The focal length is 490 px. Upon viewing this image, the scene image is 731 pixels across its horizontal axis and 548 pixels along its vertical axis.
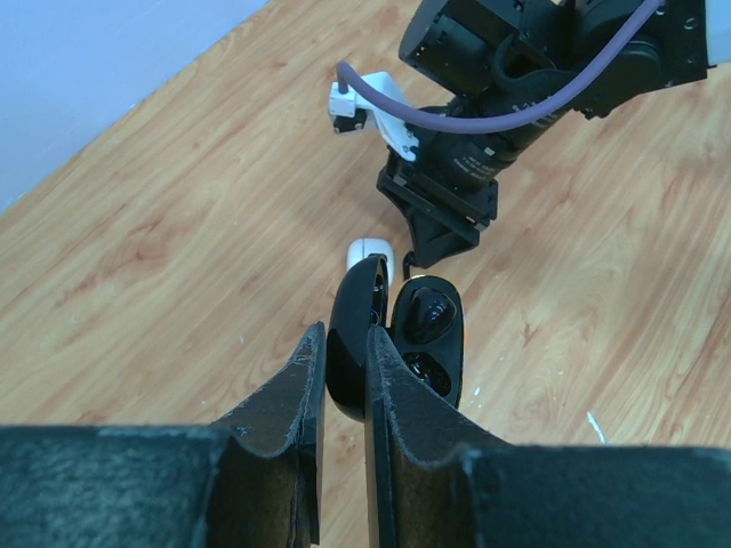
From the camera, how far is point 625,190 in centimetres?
53.7

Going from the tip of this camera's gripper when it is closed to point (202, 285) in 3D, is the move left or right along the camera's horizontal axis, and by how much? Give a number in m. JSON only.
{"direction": "left", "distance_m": 0.154}

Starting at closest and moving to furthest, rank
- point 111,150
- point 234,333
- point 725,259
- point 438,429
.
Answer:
1. point 438,429
2. point 234,333
3. point 725,259
4. point 111,150

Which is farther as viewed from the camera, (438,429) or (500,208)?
(500,208)

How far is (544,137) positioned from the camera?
56.3 cm

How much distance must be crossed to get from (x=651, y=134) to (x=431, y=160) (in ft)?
1.12

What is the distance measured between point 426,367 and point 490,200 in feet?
0.94

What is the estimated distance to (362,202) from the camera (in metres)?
0.52

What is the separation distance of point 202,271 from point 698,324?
48.1 cm

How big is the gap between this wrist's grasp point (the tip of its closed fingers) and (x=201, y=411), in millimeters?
330

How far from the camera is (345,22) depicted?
634 mm

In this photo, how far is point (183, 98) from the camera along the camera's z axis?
0.57 meters

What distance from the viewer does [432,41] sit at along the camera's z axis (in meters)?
0.30

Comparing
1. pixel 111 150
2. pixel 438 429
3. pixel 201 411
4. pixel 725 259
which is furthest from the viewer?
pixel 111 150

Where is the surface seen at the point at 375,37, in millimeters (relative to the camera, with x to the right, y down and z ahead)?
(12, -299, 624)

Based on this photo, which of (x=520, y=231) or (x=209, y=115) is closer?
(x=520, y=231)

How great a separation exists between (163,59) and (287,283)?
315 mm

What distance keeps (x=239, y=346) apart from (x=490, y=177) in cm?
26.5

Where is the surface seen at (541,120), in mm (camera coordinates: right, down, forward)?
(115, -100, 324)

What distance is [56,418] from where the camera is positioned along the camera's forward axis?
0.42 meters

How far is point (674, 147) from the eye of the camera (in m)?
0.56

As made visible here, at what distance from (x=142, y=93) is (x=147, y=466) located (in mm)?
630

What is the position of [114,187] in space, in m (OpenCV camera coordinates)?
(-0.270, -0.093, 0.522)

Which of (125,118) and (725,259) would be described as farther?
(125,118)

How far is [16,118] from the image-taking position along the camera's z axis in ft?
1.52

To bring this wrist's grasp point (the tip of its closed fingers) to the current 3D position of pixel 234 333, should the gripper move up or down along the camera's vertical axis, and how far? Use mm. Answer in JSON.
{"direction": "down", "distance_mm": 37}

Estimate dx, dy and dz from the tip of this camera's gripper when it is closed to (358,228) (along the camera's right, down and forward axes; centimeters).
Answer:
(-0.3, -6.5, 35.9)
